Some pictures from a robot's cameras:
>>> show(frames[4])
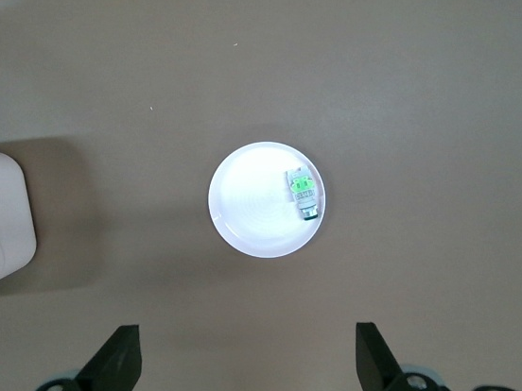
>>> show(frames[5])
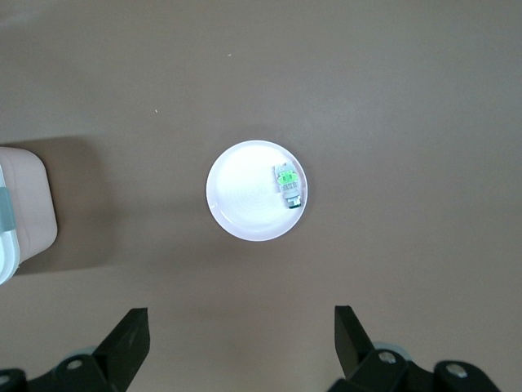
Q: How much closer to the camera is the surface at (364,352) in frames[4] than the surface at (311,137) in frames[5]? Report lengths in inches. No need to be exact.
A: 17
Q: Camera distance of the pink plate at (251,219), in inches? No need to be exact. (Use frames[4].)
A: 23
